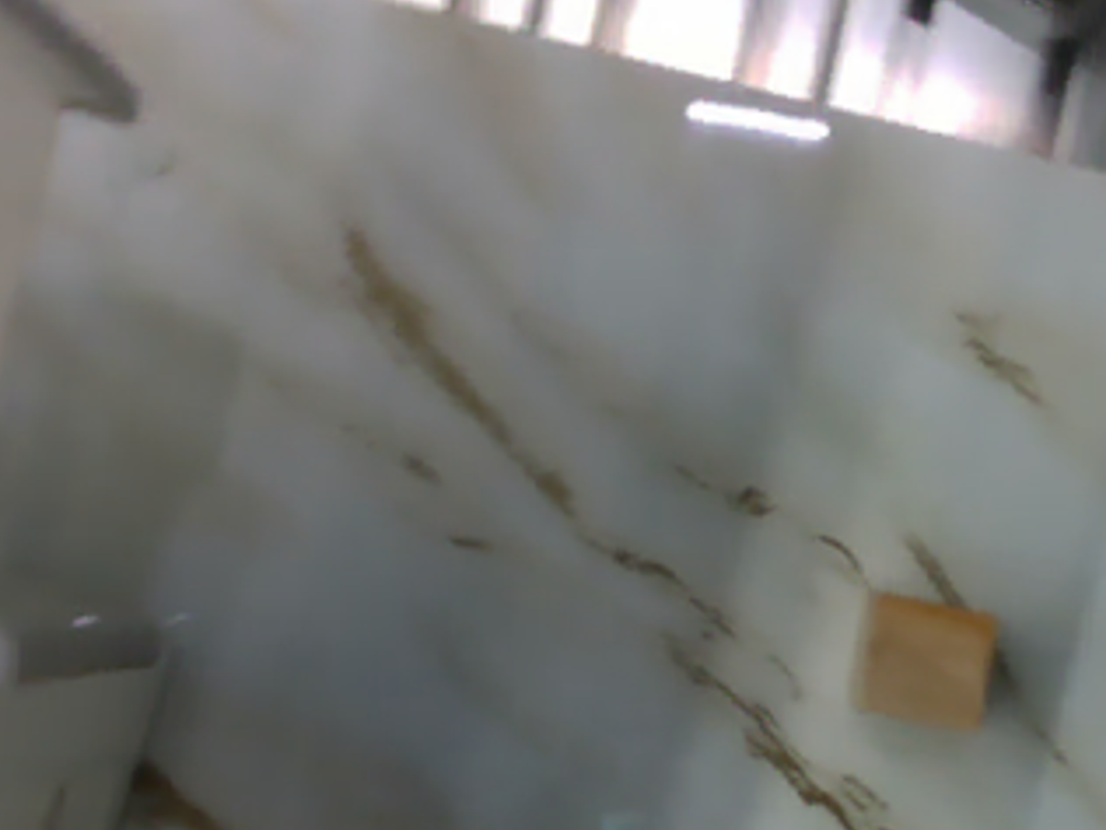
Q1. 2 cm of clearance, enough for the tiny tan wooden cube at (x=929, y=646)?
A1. No

